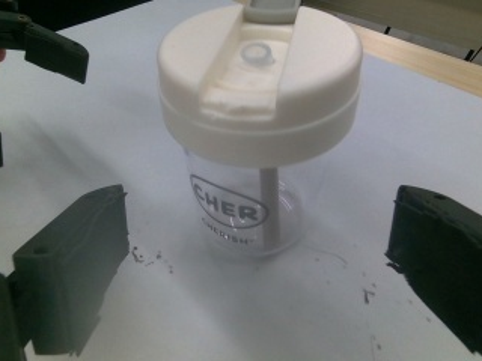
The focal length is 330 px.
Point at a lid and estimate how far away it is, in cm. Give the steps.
Position in the image: (261, 75)
Edges: (160, 83), (357, 83)
Span in the image = 357 - 160 = 197 px
Actual span: about 7.0 cm
Distance from the camera = focal length * actual span / span in the image = 330 * 7.0 / 197 = 11.7 cm
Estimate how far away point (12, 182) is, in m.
0.239
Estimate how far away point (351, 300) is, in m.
0.172
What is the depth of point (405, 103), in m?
0.284
